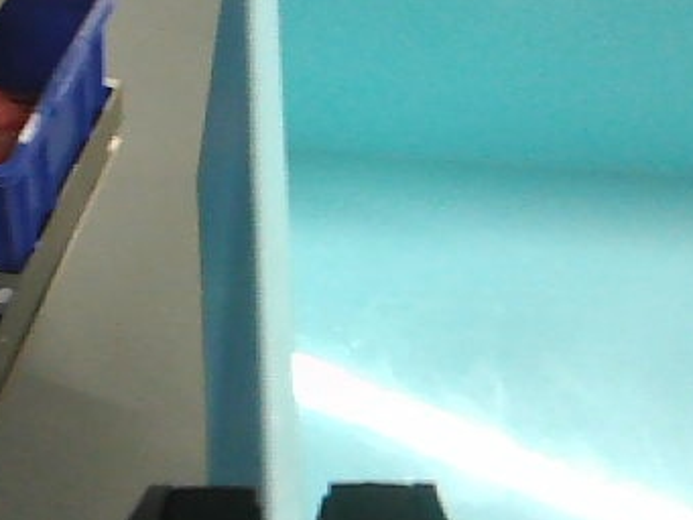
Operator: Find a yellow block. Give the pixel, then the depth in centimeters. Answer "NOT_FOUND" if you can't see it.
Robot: NOT_FOUND
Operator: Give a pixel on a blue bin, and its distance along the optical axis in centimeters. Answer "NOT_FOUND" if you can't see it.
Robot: 600,226, 26.4 cm
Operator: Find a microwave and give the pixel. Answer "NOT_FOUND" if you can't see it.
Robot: NOT_FOUND
